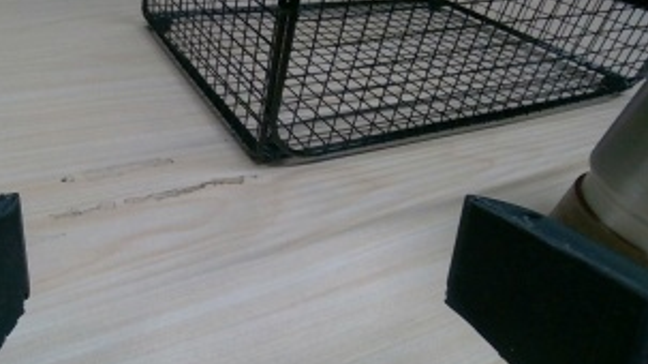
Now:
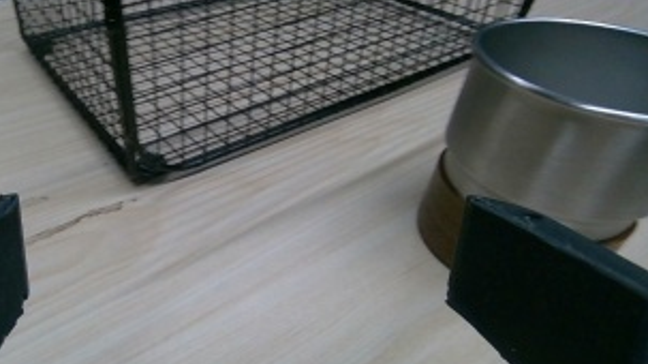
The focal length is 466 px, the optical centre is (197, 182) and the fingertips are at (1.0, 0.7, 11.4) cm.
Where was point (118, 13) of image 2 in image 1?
out of view
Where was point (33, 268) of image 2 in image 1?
[161, 223]
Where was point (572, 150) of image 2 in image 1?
out of view
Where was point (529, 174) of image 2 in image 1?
out of view
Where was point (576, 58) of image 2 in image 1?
out of view
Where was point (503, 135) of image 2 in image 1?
out of view
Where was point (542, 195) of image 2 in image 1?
out of view
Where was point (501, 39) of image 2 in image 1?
out of view
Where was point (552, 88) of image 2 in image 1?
out of view
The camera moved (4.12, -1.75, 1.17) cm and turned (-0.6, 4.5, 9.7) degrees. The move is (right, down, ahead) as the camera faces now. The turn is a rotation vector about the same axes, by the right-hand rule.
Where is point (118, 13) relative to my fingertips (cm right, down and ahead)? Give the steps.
Same point in image 1: out of view, so can't triangulate
Depth: about 17.1 cm
Right of the camera = (x - centre x) * depth / focal length = (118 - 197) * 17.1 / 466 = -2.9 cm
Down from the camera = (y - centre y) * depth / focal length = (13 - 182) * 17.1 / 466 = -6.2 cm
Offset = (right, down, depth) - fingertips = (-2.9, -6.2, 17.1) - (1.0, 0.7, 11.4) = (-3.9, -6.9, 5.7) cm
Between the fingers? no
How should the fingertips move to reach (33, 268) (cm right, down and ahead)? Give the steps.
Same point in image 1: (161, 223)
Lens distortion: small
Without the rotation = (161, 223) rotated by (0.6, -4.5, -9.7) degrees = (131, 227)
Shift in x = 131 - 33 = 98 px
Pixels from centre = 131 - 197 = -66 px
Depth = (focal length * move right - pixels from centre * move ahead) / shift = (466 * 4.12 - (-66) * 1.17) / 98 = (1919.92 - (-77.22)) / 98 = 1997.14 / 98 = 20.4 cm
Right of the camera = (x - centre x) * depth / focal length = (33 - 197) * 20.4 / 466 = -7.2 cm
Down from the camera = (y - centre y) * depth / focal length = (268 - 182) * 20.4 / 466 = 3.8 cm
Offset = (right, down, depth) - fingertips = (-7.2, 3.8, 20.4) - (1.0, 0.7, 11.4) = (-8.2, 3.1, 9.0) cm
Between the fingers? no
